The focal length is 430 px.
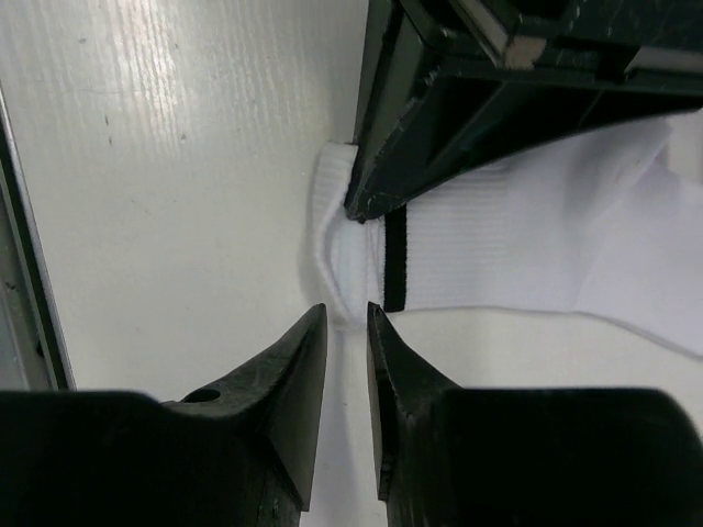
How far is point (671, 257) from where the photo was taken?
219mm

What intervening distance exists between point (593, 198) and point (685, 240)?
0.197 ft

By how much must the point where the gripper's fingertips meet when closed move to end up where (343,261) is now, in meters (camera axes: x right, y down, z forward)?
(-0.002, -0.018, 0.035)

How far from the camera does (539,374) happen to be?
216 millimetres

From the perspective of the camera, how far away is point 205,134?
0.172 meters

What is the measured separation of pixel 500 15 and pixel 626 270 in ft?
0.579

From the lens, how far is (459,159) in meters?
0.153

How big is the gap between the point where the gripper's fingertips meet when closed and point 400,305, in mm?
52

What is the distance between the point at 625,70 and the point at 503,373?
14.7 centimetres

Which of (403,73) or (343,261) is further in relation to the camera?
(343,261)

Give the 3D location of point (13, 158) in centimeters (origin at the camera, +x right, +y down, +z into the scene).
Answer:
(-13.1, -3.9, 16.1)

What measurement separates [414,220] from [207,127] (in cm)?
9.4

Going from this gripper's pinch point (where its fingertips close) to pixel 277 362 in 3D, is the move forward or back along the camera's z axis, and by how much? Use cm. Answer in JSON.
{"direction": "back", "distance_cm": 5.5}

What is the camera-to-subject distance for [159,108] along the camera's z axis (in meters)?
0.168

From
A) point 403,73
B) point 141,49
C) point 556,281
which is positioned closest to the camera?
point 403,73

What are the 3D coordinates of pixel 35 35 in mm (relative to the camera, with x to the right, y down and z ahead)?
(-119, -83, 157)

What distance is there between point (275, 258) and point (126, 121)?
0.078 m

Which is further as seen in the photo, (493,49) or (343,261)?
(343,261)

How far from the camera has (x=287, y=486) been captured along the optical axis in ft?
0.297

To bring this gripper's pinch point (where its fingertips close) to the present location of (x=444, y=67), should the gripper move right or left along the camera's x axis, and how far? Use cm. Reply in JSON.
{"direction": "right", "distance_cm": 2.6}

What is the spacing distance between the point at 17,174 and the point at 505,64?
17.7cm

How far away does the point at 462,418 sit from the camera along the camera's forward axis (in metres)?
0.035

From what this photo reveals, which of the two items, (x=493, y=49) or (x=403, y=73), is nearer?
(x=493, y=49)

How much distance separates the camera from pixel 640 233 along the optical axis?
21.4 cm

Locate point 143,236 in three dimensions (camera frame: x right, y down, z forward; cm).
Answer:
(-8.8, -1.0, 17.4)

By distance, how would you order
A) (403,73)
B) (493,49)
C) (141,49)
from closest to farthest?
(493,49) < (403,73) < (141,49)

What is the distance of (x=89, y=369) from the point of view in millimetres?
178
